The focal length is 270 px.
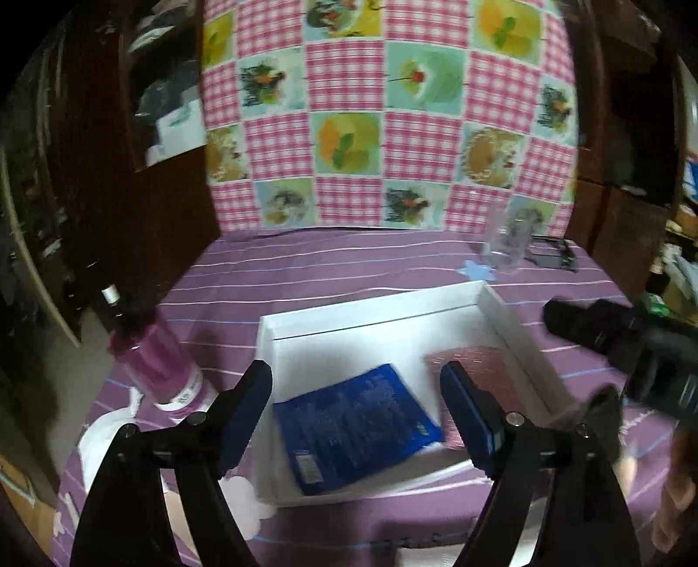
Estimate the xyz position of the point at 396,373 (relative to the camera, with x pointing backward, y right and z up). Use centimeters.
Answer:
(-25.7, 4.1, -8.1)

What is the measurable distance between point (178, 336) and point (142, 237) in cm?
50.7

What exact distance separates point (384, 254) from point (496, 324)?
0.225m

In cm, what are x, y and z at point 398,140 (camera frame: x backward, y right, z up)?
(-38.1, 7.0, 24.7)

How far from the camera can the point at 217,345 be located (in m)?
0.308

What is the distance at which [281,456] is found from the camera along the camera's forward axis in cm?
19.2

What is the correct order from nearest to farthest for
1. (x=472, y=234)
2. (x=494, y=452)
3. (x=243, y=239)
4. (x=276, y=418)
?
(x=494, y=452) → (x=276, y=418) → (x=472, y=234) → (x=243, y=239)

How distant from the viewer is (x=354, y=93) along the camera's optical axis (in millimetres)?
332

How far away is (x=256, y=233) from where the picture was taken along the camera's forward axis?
1.719 ft

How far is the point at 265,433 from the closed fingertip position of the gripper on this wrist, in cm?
12.9

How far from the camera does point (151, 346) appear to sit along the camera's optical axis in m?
0.145

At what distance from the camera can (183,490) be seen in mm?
41

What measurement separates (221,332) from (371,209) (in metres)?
0.342

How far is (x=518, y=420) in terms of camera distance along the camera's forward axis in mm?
68

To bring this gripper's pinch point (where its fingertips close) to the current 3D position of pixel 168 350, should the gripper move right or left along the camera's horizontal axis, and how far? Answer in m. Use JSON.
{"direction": "left", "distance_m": 0.139}

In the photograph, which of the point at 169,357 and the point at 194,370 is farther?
the point at 194,370

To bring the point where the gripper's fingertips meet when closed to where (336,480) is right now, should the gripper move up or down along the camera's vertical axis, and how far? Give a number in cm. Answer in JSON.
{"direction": "down", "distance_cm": 11.3}

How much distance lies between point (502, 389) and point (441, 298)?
136 millimetres

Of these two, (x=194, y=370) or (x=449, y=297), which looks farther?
(x=449, y=297)

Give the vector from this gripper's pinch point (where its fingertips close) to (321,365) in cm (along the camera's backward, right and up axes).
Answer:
(-14.3, -3.6, -4.2)

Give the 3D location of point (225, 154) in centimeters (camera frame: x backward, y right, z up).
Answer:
(-42.1, -24.9, 26.5)

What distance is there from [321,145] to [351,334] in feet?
1.052

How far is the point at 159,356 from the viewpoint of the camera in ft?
0.500

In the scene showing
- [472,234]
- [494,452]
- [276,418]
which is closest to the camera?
[494,452]

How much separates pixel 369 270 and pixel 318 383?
20.9 centimetres

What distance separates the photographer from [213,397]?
8.26 inches

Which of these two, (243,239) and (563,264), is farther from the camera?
(243,239)
